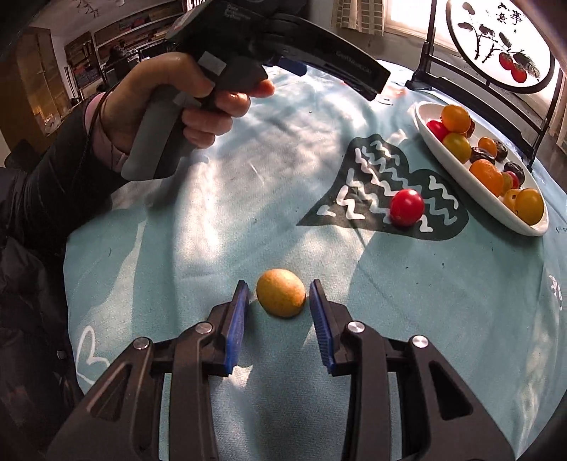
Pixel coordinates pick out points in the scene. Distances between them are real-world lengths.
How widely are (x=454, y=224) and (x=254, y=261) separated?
0.575 ft

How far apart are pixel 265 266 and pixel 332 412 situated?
9.8cm

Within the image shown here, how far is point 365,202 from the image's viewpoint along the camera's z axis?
168mm

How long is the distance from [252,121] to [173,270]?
0.208 m

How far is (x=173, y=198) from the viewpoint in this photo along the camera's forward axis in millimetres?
174

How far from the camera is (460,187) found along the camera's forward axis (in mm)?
176

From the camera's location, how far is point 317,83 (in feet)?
1.080

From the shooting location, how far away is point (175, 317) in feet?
0.369

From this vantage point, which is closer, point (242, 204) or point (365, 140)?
point (242, 204)

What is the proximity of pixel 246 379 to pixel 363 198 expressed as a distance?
157 mm

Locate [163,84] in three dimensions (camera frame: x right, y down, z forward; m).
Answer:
(-0.072, -0.091, 0.097)

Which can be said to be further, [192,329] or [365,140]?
[365,140]

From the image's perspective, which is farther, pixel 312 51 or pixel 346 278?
pixel 346 278

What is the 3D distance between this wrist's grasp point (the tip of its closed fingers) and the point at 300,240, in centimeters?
3.8

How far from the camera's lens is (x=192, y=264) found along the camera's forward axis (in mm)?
124

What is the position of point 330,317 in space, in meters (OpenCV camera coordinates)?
(0.021, 0.036, 0.085)

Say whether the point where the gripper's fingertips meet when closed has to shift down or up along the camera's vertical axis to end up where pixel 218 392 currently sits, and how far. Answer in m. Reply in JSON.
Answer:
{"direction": "down", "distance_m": 0.051}

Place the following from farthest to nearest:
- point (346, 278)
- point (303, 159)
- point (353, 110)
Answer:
point (353, 110) > point (303, 159) > point (346, 278)

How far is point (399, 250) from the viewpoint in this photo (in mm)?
142

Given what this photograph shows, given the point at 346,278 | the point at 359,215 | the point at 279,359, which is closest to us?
the point at 279,359

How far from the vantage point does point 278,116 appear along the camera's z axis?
25.5 cm

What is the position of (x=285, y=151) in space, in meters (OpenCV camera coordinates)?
(0.004, -0.080, 0.209)

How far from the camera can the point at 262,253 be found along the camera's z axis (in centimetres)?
14.3

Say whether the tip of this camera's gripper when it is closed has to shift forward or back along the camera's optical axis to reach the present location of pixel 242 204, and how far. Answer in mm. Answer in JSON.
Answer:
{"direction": "forward", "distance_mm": 41}

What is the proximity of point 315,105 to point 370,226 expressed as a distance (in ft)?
0.689

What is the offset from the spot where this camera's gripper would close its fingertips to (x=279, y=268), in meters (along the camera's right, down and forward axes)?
(-0.002, -0.013, 0.007)

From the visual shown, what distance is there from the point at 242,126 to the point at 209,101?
12.8 cm
